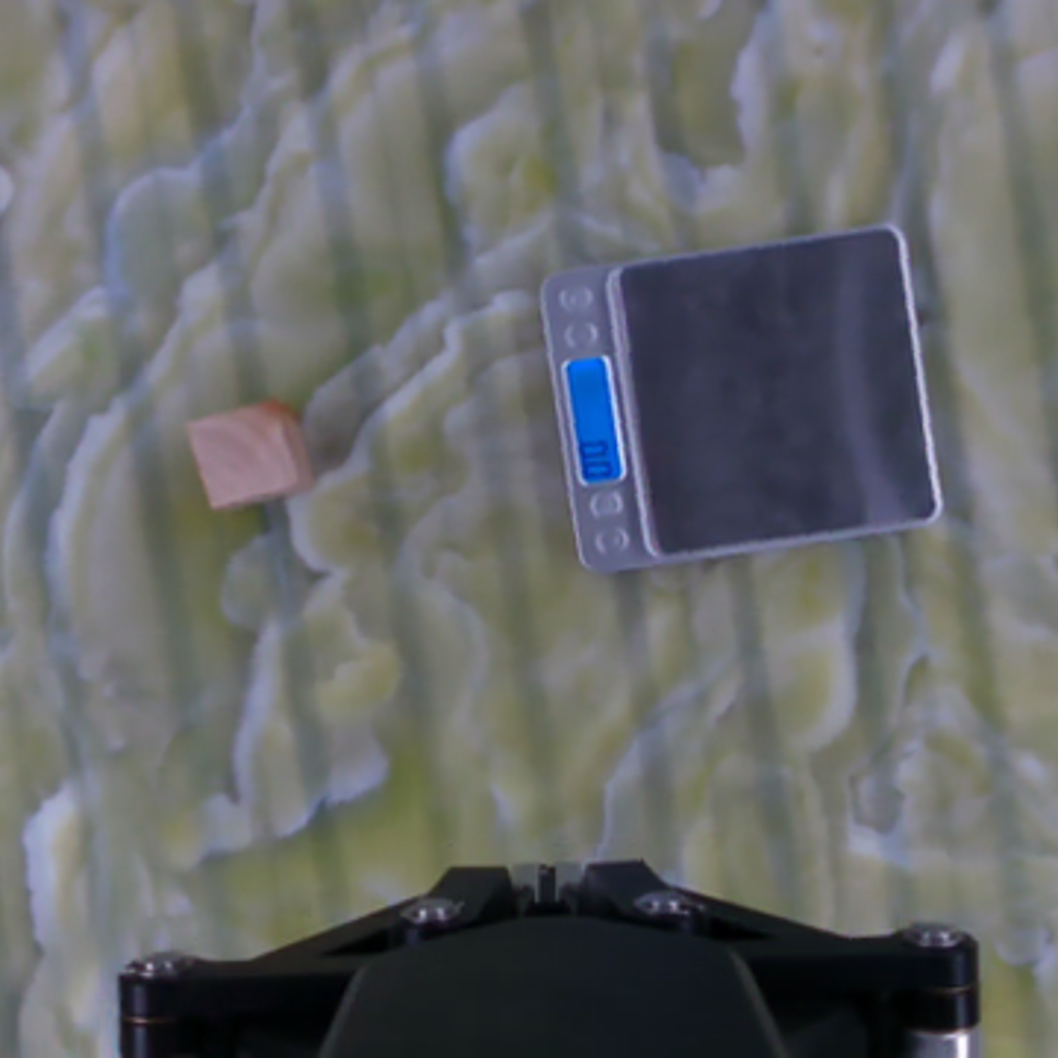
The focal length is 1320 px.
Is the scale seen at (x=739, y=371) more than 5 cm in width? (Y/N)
Y
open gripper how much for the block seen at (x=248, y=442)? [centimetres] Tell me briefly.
The block seen at (x=248, y=442) is roughly 3.5 cm across.
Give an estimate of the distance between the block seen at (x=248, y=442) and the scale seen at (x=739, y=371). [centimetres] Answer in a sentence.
The segment joining the block seen at (x=248, y=442) and the scale seen at (x=739, y=371) has a length of 16.8 cm.
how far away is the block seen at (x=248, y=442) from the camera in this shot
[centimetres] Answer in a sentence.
Relative to the camera, the block seen at (x=248, y=442) sits at a depth of 44.1 cm.
